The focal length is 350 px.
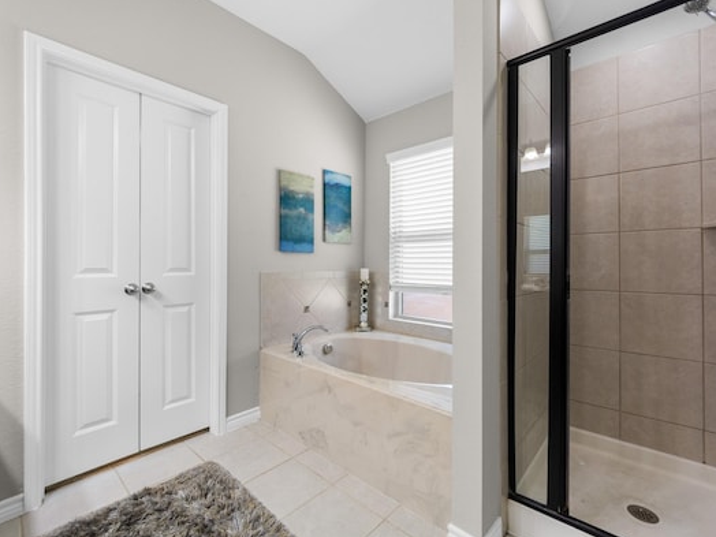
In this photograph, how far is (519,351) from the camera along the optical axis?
134 centimetres

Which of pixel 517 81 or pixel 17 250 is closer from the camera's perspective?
pixel 517 81

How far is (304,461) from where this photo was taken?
6.10ft

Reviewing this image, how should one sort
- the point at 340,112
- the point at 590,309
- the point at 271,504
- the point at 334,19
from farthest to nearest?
the point at 340,112 > the point at 334,19 > the point at 590,309 > the point at 271,504

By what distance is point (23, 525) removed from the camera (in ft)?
4.94

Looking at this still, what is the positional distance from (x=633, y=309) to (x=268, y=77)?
2.67 meters

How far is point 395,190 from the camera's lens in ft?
9.55

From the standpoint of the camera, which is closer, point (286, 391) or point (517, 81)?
point (517, 81)

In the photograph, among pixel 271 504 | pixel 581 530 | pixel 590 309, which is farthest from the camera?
pixel 590 309

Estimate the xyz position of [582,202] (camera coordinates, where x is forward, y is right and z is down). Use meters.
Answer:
(1.91, 1.31, -0.38)

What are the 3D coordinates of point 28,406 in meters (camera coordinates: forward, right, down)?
(1.59, -1.40, 0.59)

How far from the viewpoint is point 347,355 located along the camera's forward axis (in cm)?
272

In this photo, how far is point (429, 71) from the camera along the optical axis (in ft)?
8.04

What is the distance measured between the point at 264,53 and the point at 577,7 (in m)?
1.92

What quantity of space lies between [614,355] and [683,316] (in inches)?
15.0

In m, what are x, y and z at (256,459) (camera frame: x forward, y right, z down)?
(1.90, -0.53, 1.02)

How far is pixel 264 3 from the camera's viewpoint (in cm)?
216

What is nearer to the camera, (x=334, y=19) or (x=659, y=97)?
(x=659, y=97)

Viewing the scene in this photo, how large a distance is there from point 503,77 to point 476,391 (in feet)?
3.86

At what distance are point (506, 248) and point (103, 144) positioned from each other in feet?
6.60

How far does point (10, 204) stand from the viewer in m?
1.55

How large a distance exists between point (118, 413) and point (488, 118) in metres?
2.25

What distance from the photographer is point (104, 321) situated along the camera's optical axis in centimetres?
186
